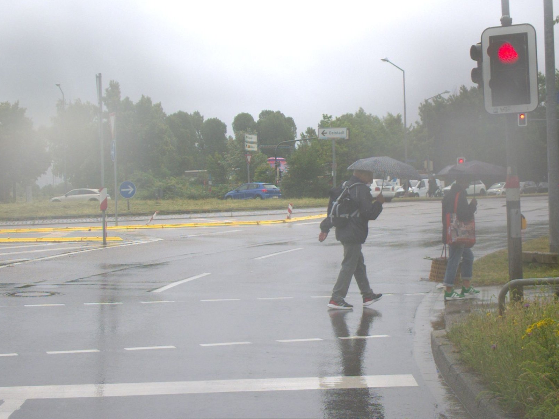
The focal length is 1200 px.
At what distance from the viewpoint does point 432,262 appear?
14734 mm

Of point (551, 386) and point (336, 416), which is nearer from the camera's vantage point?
point (551, 386)

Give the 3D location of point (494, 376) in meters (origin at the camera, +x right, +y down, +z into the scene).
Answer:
(1.39, 1.07, 7.78)

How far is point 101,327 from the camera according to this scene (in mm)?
26094

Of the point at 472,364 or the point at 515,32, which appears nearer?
the point at 472,364

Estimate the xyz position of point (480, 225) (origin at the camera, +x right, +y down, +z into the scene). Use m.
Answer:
(2.45, 0.20, 14.58)

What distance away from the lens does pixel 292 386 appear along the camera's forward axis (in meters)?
8.90

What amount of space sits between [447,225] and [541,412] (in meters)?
8.22

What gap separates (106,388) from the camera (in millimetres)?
8759

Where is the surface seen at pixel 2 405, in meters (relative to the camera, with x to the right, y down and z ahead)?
(-1.89, 1.33, 8.17)

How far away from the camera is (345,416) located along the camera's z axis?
1369 centimetres

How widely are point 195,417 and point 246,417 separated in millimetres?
360

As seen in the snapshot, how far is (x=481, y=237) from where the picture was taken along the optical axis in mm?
14463

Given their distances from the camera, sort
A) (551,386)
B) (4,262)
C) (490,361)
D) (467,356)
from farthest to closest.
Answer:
(4,262), (467,356), (490,361), (551,386)

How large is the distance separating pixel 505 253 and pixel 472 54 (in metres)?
8.16

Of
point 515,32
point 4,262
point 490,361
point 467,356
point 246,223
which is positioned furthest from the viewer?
point 246,223

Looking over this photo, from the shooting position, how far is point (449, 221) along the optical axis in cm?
1482

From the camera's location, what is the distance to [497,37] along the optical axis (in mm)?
13697

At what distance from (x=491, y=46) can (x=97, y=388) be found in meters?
6.93

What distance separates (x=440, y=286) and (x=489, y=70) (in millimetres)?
2734

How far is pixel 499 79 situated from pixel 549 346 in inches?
287

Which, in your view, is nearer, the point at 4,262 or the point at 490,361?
the point at 490,361

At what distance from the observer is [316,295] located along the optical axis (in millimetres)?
51107
